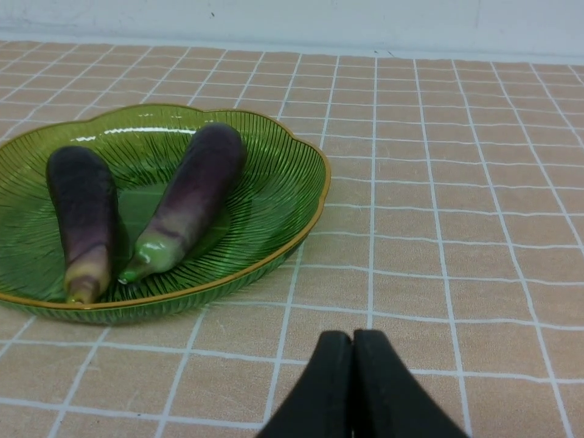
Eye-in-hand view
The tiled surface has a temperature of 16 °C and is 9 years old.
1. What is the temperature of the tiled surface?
16 °C
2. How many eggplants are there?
There are two eggplants.
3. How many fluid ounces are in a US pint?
There are 16 US fluid ounces in a US pint.
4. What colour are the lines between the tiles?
The lines between the tiles are white.
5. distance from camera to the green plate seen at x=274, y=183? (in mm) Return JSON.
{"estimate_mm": 435}
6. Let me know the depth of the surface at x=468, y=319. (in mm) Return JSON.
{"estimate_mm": 316}
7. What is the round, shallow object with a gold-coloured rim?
It is a plate or shallow bowl.
